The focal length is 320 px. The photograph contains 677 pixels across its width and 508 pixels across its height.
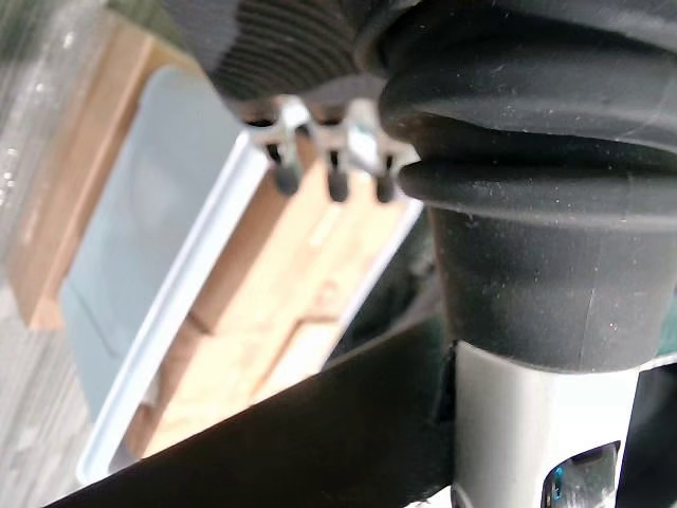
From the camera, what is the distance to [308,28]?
0.074m

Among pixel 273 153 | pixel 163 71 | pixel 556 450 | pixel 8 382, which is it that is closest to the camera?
pixel 556 450

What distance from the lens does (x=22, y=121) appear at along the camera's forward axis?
0.531m

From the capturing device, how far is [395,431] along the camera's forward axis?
106mm

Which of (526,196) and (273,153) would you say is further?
(273,153)

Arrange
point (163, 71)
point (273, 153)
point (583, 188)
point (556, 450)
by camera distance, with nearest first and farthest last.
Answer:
point (583, 188) < point (556, 450) < point (273, 153) < point (163, 71)

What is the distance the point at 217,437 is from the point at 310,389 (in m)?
0.029

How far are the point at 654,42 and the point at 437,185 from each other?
0.113 feet

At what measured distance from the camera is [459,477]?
110 mm

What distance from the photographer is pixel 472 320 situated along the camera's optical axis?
0.242 ft

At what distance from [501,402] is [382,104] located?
80mm

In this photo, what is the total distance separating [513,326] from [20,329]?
102.9 centimetres

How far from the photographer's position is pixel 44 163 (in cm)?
55.7

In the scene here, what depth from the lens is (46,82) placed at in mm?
528

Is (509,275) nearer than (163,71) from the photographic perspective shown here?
Yes

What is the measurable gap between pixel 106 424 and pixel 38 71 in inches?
22.31

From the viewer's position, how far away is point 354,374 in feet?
0.328

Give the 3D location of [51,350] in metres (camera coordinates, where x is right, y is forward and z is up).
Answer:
(-0.752, 0.806, -0.218)

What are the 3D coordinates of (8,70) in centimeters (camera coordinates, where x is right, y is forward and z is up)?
(-53.0, 48.5, 30.2)

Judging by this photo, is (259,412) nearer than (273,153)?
Yes

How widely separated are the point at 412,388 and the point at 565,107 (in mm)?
86

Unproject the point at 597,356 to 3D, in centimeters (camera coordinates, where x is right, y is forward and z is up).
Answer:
(4.9, 6.3, -1.8)

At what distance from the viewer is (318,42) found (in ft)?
0.252
